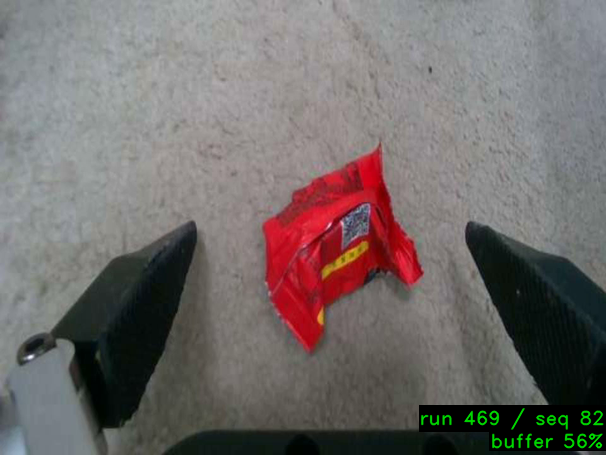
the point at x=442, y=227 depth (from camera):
15.2 cm
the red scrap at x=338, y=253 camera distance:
11.9 cm
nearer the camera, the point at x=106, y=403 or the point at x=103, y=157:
The point at x=106, y=403
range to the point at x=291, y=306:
11.4 cm
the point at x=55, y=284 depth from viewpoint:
11.1 cm
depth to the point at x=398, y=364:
12.8 cm
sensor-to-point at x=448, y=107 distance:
17.5 cm
